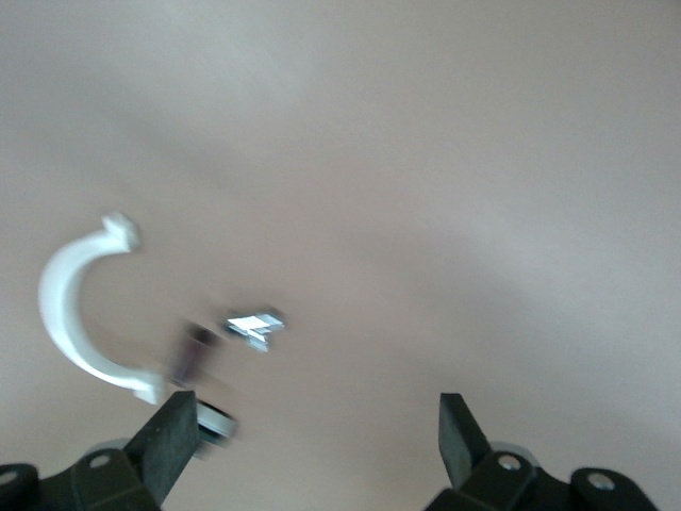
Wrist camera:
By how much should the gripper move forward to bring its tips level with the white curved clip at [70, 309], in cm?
About 27.5 cm
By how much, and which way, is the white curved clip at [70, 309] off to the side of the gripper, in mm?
Left 284 mm
